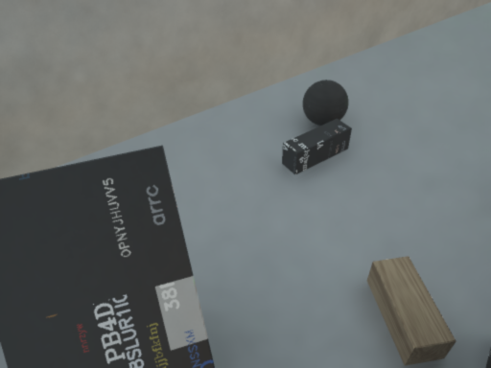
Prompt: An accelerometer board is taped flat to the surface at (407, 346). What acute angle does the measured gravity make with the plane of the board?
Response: 1 deg

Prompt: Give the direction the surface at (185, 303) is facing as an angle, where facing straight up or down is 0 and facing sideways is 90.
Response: 51 deg

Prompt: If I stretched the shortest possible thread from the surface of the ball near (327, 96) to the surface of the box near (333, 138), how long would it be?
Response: 0.8 cm

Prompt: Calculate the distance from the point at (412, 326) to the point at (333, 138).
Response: 17.0 cm

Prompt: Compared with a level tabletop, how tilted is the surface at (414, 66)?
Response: 0 deg

